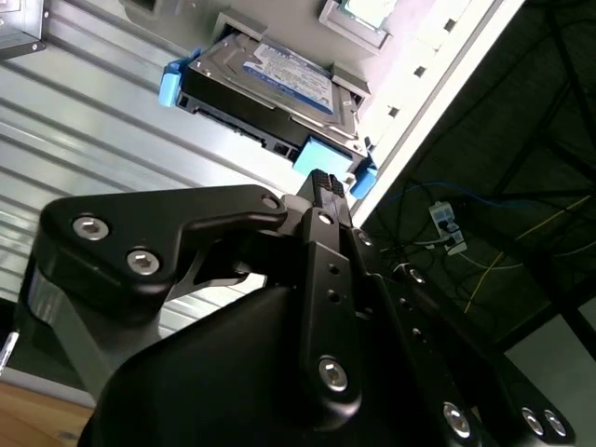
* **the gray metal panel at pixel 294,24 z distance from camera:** 29.2 centimeters
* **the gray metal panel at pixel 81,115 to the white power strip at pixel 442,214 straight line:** 121.6 centimeters
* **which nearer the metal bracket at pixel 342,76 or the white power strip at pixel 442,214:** The metal bracket
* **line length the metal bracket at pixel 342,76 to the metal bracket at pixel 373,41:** 4.0 centimeters
